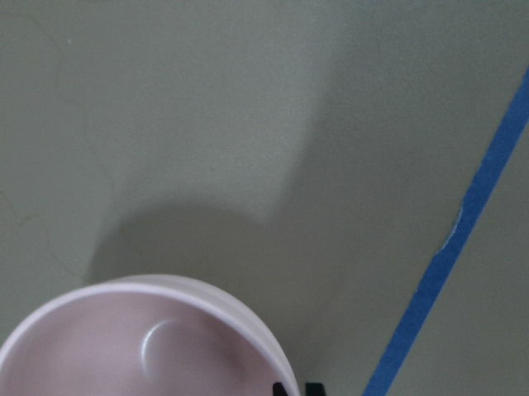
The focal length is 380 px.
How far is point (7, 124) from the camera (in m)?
0.185
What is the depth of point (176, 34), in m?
0.171
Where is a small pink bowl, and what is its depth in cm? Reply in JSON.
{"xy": [142, 334], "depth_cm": 18.2}
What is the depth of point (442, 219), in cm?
16.9
